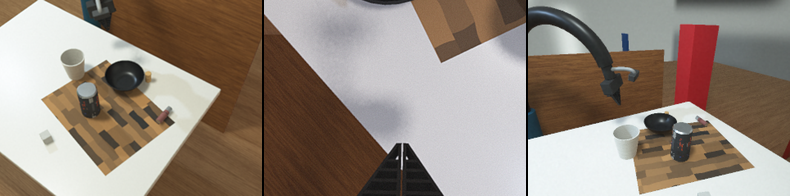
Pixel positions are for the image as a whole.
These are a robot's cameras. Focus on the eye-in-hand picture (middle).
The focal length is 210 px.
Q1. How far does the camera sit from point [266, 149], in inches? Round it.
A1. 21 in

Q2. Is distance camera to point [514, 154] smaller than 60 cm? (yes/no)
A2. Yes

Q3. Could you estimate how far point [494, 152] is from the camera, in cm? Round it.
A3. 25 cm

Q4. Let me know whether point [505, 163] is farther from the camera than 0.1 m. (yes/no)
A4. Yes

